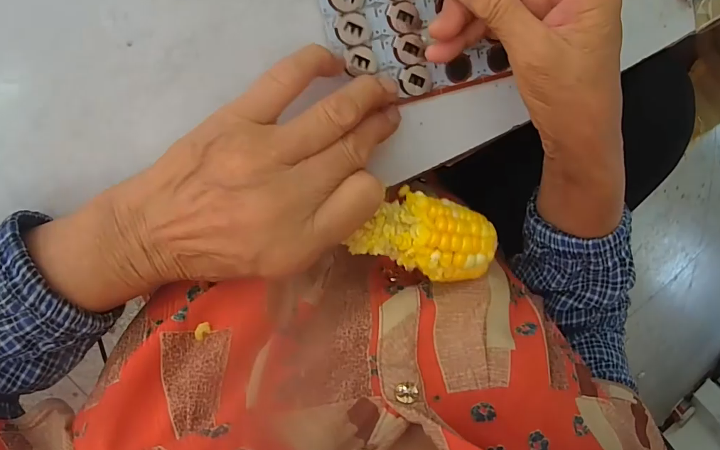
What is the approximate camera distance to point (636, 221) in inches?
58.74

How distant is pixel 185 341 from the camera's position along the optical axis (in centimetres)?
21.6

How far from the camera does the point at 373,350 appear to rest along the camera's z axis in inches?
9.04

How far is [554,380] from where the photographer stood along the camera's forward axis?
0.729 feet

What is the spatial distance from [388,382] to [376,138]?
4.89 inches

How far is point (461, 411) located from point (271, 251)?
0.125 m

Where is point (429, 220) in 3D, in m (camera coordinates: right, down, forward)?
(0.036, -0.002, 0.227)

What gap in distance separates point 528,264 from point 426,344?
13.0cm

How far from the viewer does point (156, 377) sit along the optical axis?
0.196 meters

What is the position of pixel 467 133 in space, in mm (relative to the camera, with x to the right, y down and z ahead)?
(68, -55, 266)

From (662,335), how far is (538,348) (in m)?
2.654

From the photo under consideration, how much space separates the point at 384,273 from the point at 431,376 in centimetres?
8.1

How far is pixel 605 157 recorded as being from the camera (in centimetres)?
20.0

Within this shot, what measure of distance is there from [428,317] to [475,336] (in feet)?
0.098

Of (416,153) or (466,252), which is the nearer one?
(466,252)

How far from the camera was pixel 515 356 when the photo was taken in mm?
230

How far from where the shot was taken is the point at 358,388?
8.27 inches

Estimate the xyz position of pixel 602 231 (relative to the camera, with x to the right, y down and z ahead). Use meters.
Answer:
(0.155, 0.010, 0.248)

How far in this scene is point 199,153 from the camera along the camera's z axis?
0.587 feet
